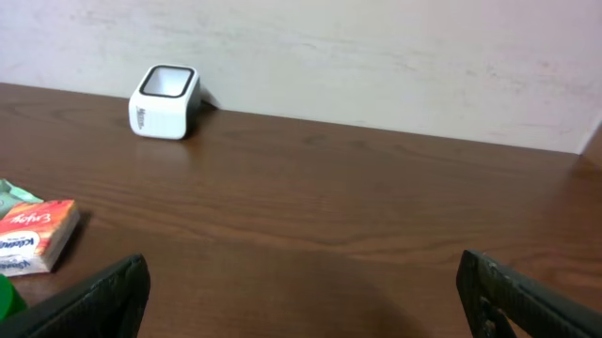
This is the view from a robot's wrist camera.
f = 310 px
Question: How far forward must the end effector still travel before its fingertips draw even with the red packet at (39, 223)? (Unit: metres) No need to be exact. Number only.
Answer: 0.15

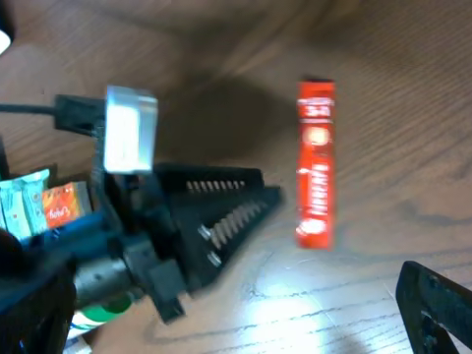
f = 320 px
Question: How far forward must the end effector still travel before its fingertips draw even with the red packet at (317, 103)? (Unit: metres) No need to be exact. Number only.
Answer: 0.24

